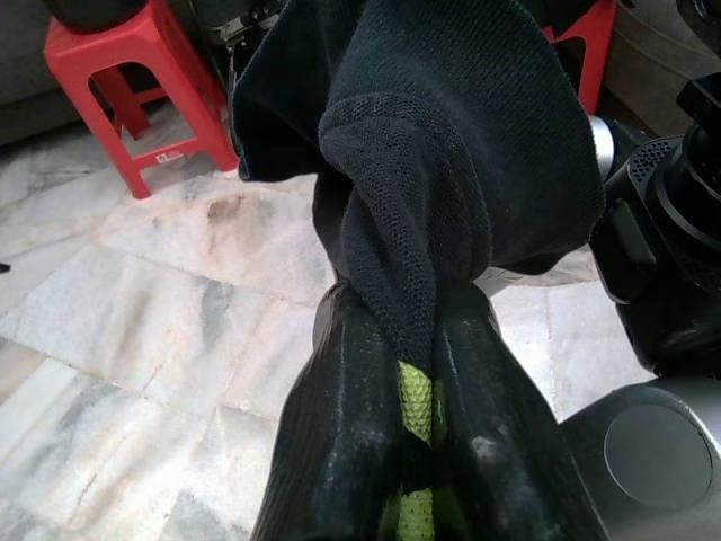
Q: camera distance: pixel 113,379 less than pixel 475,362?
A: Nope
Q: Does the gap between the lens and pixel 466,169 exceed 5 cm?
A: Yep
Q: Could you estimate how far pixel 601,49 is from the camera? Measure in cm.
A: Around 90.7 cm
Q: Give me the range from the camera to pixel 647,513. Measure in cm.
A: Around 23.0 cm
